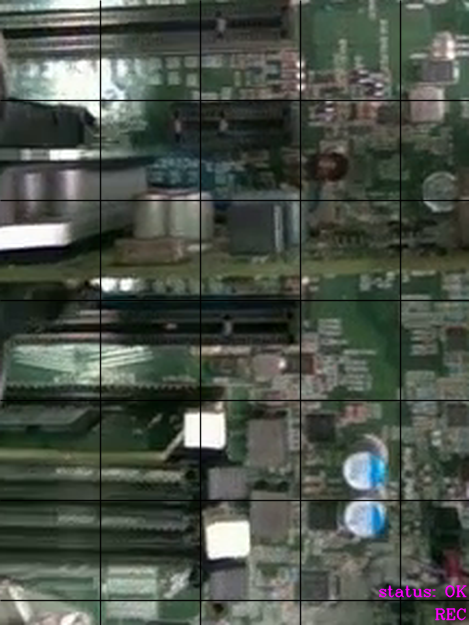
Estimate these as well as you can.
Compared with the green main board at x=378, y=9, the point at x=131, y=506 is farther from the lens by 1 in.
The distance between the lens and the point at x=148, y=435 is 7 in.
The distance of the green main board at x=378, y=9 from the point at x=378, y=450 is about 4 in.
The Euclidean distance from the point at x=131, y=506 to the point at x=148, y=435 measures 1 in.
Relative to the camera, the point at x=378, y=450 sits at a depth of 7 in.
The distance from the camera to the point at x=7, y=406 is 8 in.
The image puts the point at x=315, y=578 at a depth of 8 in.
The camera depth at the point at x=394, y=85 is 7 in.
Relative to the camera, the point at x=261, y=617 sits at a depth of 8 in.
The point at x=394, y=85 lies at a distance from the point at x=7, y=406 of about 4 in.
